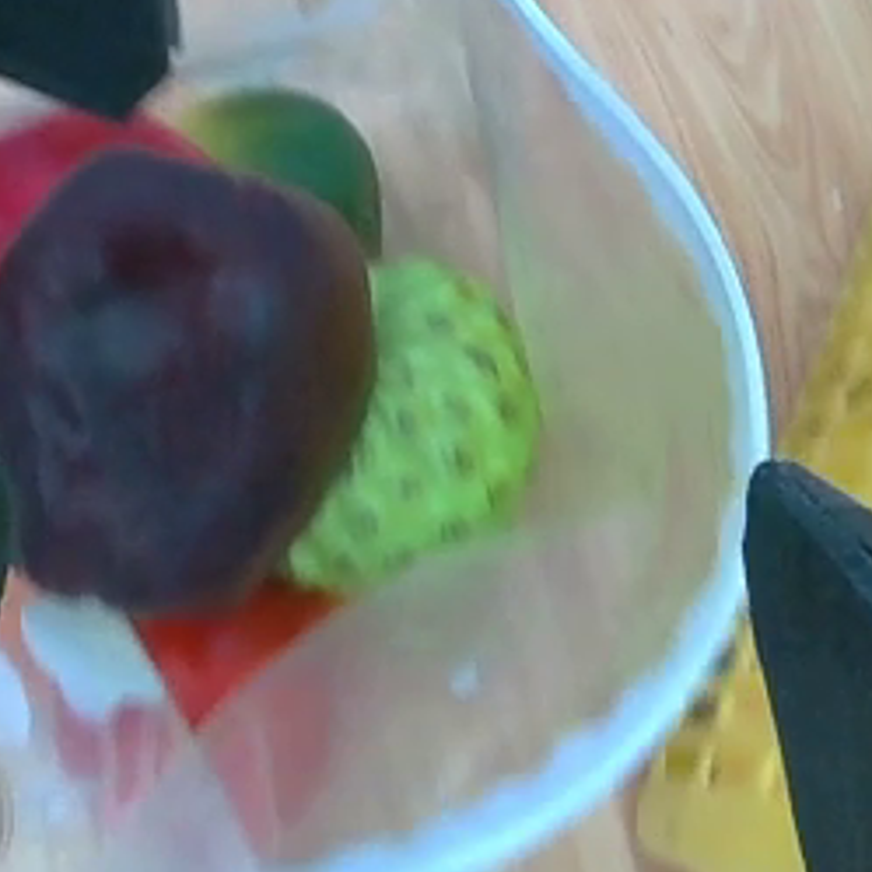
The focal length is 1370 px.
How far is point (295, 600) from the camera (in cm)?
28.6
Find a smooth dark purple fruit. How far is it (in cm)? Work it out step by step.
Position in the image: (180, 358)
Edges: (110, 599), (227, 173)
Size in pixels = √((227 - 110)² + (599 - 173)²) = 442 px
Actual size ≈ 7.6 cm
Depth = focal length × actual size / size in pixels = 1370 × 7.6 / 442 = 23.6 cm
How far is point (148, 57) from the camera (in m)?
0.194
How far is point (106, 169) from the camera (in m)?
0.240
